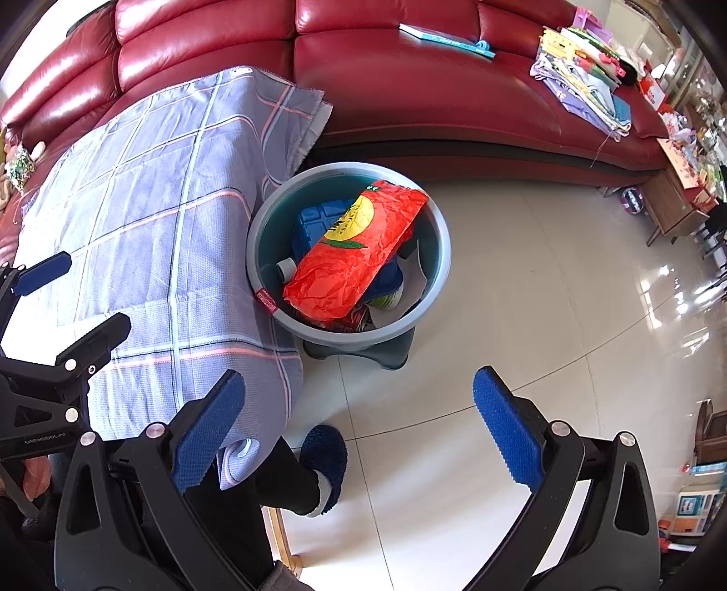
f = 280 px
Is the point at (236, 298) more distant from the camera than 10 cm? Return a boolean.
true
Is the point at (261, 177) more distant from the camera than 20 cm? Return a boolean.
true
Is the point at (396, 177) more distant from the camera than 20 cm? Return a boolean.
true
Is the point at (570, 179) more distant from the camera than 60 cm? Return a boolean.
true
Is the point at (411, 510) more distant from the camera than 40 cm? Return a boolean.
true
